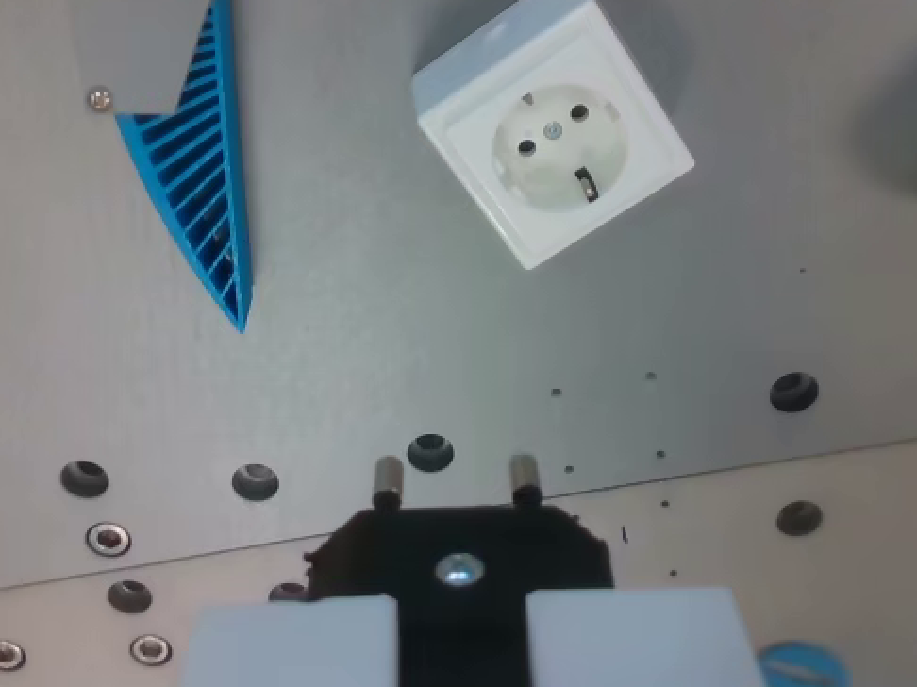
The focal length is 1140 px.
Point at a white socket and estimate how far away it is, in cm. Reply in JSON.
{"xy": [540, 114], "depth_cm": 34.3}
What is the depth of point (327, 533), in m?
0.46
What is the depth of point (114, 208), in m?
0.39
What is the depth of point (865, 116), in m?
0.39
